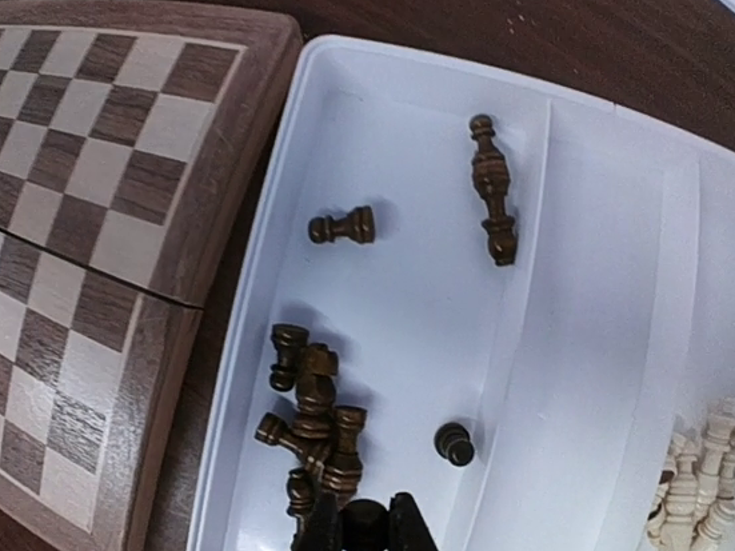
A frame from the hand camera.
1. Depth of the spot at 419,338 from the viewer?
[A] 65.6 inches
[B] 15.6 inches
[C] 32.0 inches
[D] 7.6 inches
[D]
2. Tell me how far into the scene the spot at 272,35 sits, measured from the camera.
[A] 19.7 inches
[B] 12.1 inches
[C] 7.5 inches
[C]
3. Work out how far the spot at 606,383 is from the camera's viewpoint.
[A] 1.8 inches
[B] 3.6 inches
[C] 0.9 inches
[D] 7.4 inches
[D]
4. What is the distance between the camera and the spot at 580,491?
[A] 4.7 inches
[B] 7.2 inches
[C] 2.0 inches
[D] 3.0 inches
[B]
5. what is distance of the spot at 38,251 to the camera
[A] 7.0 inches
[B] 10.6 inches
[A]
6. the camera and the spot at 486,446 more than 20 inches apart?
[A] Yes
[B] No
[B]
